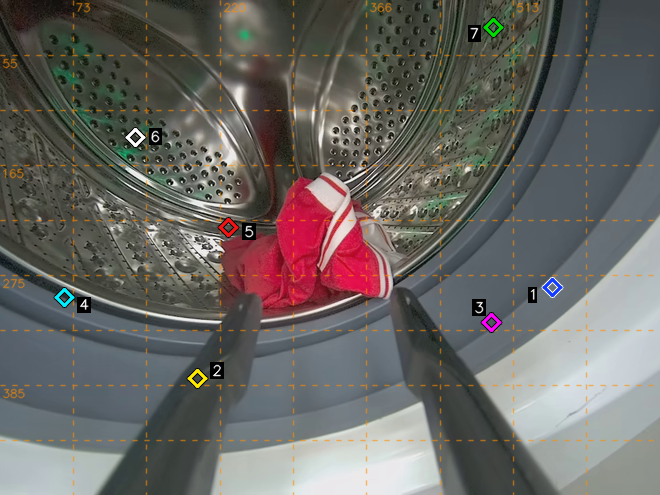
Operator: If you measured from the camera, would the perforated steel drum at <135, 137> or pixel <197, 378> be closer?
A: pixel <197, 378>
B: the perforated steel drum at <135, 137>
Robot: A
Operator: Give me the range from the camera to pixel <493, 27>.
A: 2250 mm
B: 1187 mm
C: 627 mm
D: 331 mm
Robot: D
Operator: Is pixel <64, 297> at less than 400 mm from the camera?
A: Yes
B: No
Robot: A
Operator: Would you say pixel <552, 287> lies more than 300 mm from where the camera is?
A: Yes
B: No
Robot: B
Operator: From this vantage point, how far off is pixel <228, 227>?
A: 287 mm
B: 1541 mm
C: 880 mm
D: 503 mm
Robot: D
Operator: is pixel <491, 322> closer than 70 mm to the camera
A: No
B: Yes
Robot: A
